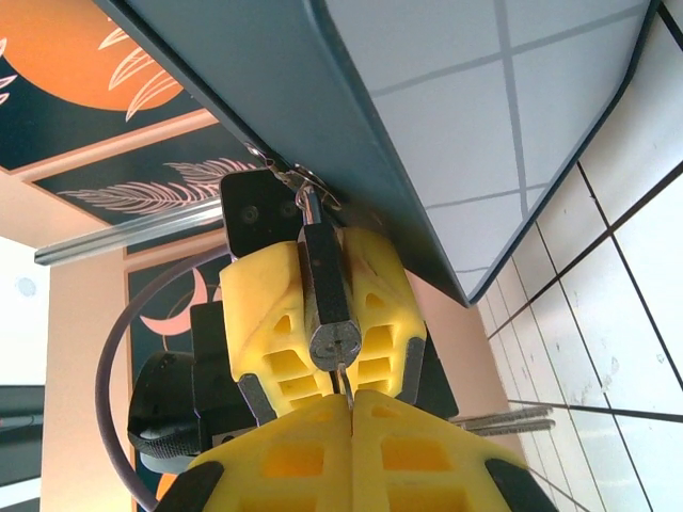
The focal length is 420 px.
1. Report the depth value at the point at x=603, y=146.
0.215 metres
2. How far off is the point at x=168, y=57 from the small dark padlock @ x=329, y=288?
0.064 metres
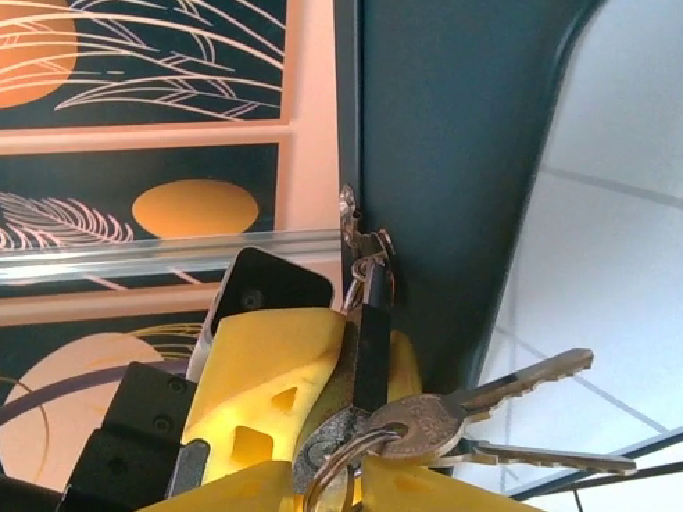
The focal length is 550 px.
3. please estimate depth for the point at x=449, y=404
0.093 metres
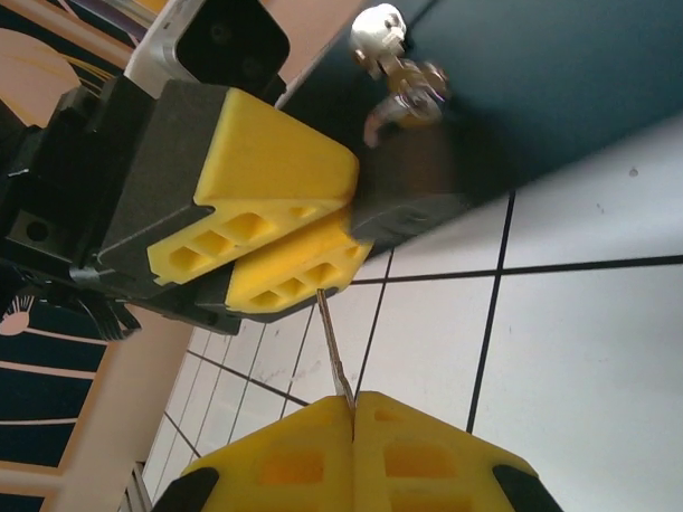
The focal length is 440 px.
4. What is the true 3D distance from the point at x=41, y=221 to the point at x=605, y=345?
0.202 metres
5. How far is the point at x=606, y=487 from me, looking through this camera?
0.153 metres
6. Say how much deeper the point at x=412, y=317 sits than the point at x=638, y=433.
0.125 metres
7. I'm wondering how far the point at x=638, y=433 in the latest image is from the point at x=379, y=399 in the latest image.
0.121 metres
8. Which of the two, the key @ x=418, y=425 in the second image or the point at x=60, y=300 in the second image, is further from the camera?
the point at x=60, y=300 in the second image
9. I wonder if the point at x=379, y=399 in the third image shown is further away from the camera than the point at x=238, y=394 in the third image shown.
no
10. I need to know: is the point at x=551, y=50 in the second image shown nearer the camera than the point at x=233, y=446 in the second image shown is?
yes
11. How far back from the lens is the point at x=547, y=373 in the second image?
0.091 metres
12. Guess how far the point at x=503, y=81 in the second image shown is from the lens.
0.084 metres
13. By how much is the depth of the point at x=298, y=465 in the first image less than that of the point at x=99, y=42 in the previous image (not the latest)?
0.442 metres
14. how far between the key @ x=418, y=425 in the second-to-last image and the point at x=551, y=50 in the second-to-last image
0.059 metres
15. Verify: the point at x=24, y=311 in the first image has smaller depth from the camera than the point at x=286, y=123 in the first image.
no
